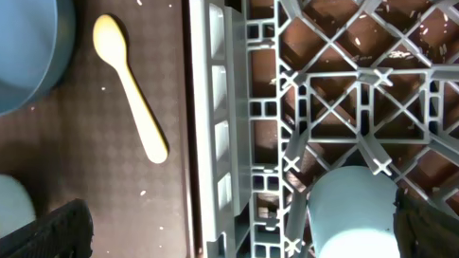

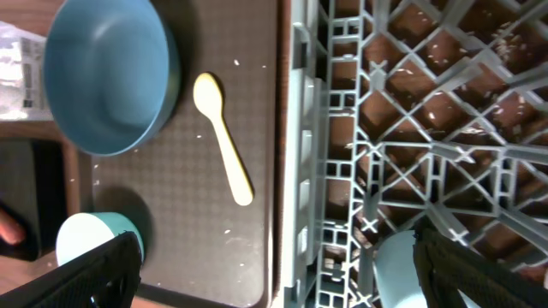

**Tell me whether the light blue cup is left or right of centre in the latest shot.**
left

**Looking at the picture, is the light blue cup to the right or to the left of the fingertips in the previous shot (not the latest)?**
right

